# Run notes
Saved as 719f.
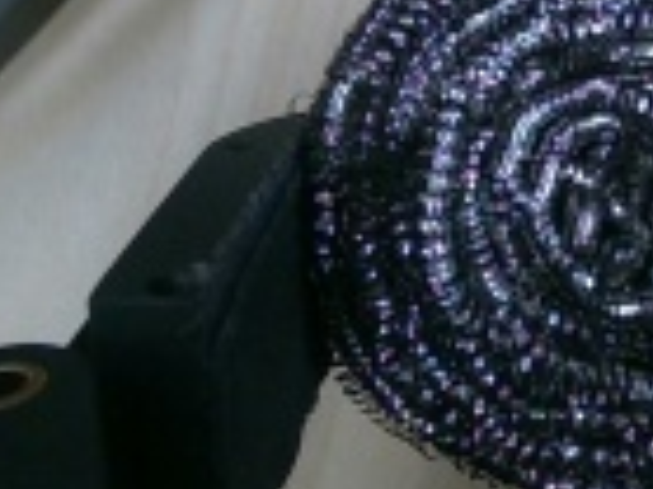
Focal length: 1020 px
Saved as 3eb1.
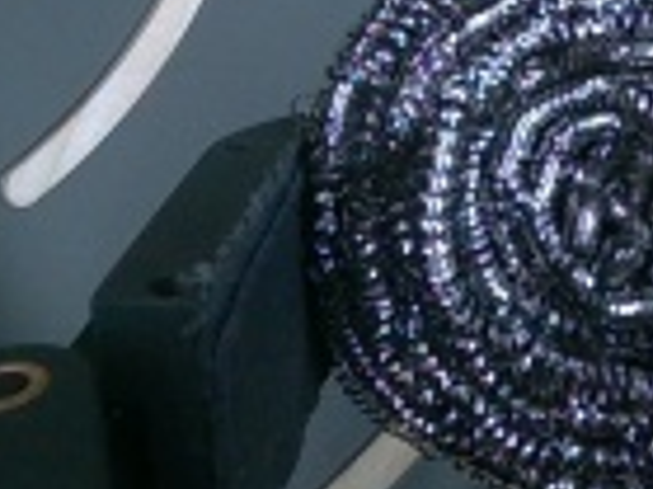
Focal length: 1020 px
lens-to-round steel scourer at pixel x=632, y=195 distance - 6.6cm
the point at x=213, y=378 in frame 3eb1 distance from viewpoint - 6.9cm
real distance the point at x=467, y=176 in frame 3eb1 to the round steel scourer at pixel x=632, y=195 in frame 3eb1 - 1.1cm
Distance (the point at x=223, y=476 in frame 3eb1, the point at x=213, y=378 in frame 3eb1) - 0.7cm
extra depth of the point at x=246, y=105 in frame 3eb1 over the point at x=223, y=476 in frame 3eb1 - 12.2cm
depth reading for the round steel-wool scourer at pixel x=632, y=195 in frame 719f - 6.7cm
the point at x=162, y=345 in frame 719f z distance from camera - 6.9cm
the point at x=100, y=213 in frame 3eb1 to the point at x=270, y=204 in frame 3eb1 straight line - 12.2cm
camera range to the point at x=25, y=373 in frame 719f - 7.2cm
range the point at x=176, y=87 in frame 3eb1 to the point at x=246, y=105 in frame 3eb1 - 1.4cm
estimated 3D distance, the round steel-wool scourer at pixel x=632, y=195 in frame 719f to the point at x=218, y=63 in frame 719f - 11.3cm
